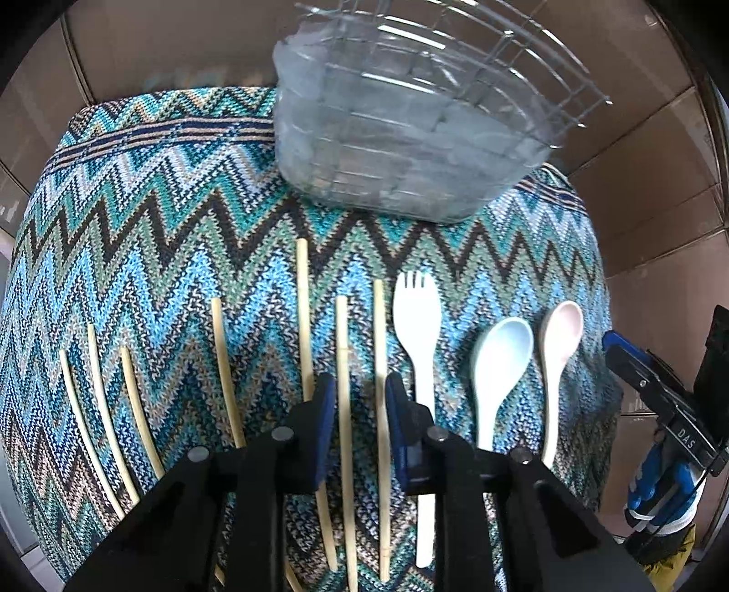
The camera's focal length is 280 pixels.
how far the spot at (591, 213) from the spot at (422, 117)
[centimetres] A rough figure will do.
The spot at (591, 213) and the spot at (422, 117) sit about 34 centimetres from each other.
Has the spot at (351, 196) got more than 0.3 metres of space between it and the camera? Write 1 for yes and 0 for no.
0
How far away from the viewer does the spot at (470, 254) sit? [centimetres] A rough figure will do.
The camera sees the spot at (470, 254) at a depth of 18 centimetres.
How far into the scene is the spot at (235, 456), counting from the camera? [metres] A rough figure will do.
From the lens, the spot at (235, 456) is about 0.07 metres away.
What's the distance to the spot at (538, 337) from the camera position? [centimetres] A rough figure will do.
The estimated depth of the spot at (538, 337) from the camera is 18 centimetres.
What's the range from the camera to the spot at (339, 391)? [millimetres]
Along the camera's viewing axis, the spot at (339, 391) is 137 millimetres out.
